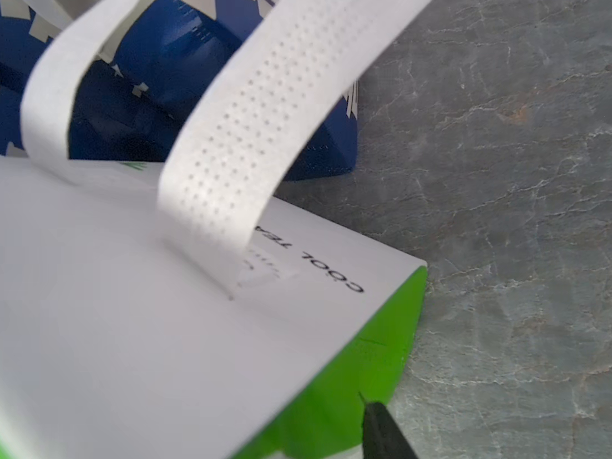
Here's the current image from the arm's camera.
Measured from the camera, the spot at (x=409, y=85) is 33.0 cm away.
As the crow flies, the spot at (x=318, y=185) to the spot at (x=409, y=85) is 11.5 cm.
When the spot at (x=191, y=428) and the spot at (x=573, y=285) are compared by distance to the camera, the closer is the spot at (x=191, y=428).
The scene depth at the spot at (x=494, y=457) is 25.8 cm.
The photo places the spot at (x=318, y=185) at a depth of 33.4 cm.
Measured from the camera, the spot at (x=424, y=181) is 30.9 cm away.
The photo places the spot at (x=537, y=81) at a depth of 30.0 cm.
